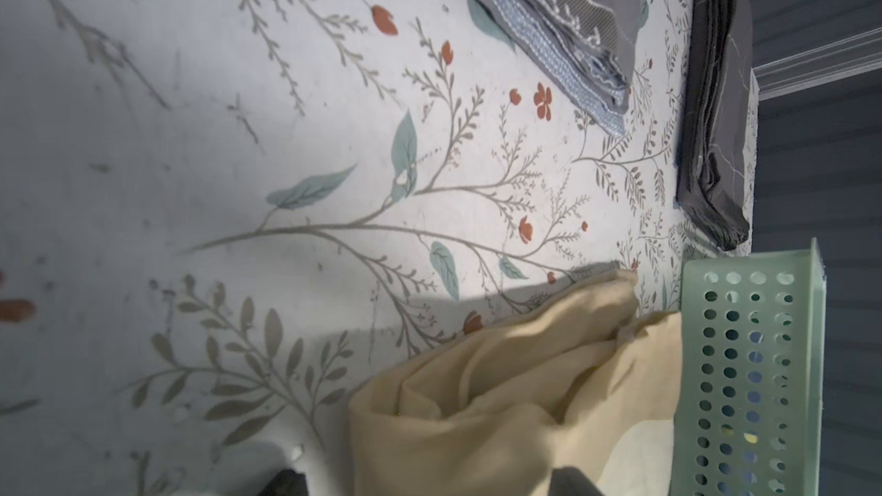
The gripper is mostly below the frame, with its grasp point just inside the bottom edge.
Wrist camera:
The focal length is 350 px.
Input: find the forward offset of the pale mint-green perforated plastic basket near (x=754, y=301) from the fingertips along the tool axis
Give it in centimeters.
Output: approximately 18.6cm
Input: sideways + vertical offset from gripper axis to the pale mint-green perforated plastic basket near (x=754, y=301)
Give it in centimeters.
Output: right 26.8cm; down 5.1cm
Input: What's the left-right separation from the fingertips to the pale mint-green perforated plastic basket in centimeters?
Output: right 26.8cm
